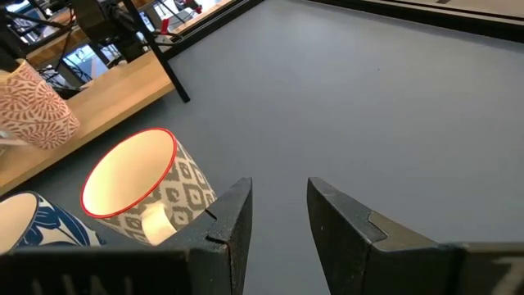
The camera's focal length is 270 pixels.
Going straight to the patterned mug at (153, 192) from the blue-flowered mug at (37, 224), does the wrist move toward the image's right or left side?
right
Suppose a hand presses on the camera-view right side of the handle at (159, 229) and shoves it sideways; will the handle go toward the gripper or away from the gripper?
away from the gripper
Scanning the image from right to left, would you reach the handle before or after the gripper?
after
